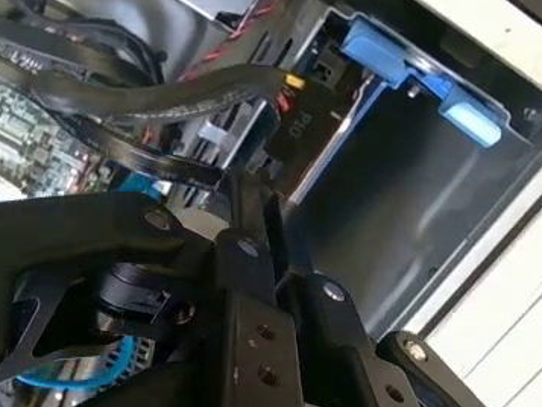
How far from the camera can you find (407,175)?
0.773 feet

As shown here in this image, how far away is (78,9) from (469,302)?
0.276 m

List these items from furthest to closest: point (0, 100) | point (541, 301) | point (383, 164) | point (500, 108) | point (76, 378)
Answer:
1. point (541, 301)
2. point (0, 100)
3. point (383, 164)
4. point (76, 378)
5. point (500, 108)

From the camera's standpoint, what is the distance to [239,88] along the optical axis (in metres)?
0.155

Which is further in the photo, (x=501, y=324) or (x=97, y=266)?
(x=501, y=324)

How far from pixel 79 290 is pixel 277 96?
0.079 m

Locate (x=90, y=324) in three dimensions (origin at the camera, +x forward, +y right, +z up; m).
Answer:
(0.104, -0.032, -0.021)

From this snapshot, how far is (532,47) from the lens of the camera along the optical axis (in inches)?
5.73

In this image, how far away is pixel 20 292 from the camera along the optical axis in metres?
0.085

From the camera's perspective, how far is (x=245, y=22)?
20.9cm

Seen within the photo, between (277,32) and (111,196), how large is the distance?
0.369 feet

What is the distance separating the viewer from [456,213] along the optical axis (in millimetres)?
191

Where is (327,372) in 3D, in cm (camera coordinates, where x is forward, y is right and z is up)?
(10.4, 1.0, -2.9)

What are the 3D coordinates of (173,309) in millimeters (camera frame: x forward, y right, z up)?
(111, -18, -20)

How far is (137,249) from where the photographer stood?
10.2 centimetres

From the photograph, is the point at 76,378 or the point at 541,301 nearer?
the point at 76,378

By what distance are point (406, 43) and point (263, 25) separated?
0.067m

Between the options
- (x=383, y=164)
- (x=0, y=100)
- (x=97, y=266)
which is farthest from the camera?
(x=0, y=100)

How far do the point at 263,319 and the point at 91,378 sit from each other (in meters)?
0.165

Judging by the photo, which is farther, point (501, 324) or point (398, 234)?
point (501, 324)

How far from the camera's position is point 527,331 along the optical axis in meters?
0.380

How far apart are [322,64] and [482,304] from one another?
25.9cm

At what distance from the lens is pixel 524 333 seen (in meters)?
0.380
